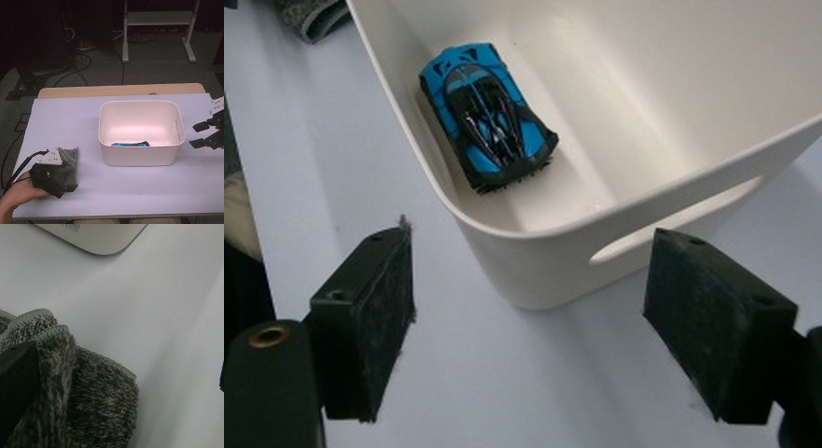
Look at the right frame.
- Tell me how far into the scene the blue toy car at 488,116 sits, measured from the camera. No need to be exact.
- 29 cm.
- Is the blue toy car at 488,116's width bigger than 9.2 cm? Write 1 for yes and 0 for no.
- 0
